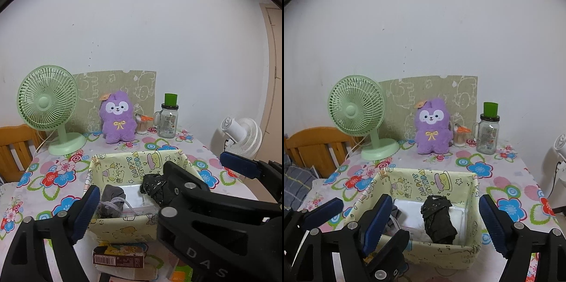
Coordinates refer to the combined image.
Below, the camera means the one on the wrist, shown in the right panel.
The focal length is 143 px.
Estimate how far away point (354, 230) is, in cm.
6.6
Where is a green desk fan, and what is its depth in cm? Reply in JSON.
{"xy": [357, 108], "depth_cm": 37.1}
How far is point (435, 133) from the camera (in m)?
0.501
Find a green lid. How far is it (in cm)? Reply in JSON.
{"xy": [490, 110], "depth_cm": 43.3}
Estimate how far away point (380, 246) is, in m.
0.158
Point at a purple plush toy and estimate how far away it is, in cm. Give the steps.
Location: (433, 129)
Edge pixels: (415, 127), (450, 125)
Span in the image = √((450 - 415)² + (127 - 125)²) = 35 px
True span ≈ 13.2 cm
Distance = focal length × true span / span in the image = 143 × 13.2 / 35 = 53.9 cm
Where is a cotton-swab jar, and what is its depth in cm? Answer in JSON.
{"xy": [459, 137], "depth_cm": 54.9}
